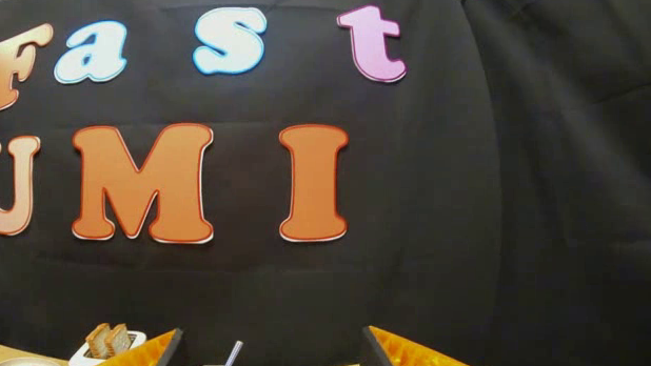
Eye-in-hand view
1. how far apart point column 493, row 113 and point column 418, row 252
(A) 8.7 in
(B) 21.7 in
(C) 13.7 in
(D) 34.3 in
(B) 21.7 in
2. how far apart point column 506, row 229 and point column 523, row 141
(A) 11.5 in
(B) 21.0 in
(A) 11.5 in
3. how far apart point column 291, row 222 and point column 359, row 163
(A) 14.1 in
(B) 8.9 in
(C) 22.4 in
(B) 8.9 in
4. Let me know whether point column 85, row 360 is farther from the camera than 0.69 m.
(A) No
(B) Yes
(A) No
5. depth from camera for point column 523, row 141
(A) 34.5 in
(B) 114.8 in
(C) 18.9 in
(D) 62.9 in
(A) 34.5 in
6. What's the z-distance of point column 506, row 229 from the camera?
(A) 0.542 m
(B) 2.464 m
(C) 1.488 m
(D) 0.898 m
(D) 0.898 m
